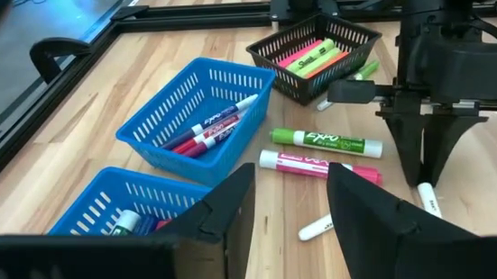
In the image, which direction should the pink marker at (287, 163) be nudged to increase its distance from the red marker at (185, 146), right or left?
Right
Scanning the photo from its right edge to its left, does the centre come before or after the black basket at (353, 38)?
After
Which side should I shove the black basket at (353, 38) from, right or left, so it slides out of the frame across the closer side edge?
Left
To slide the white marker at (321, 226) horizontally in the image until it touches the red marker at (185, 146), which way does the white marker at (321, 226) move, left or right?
Left
